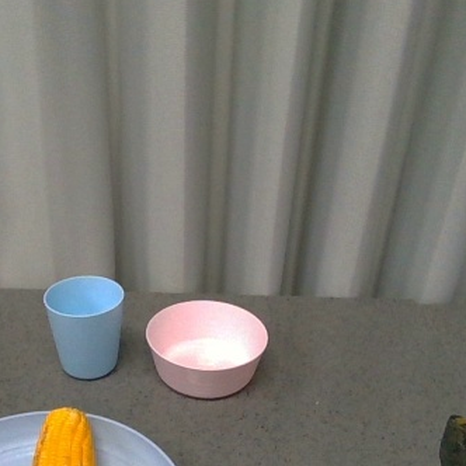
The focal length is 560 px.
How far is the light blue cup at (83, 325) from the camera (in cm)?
58.2
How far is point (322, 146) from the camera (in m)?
0.655
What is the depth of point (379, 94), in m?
0.599
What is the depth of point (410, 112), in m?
0.621
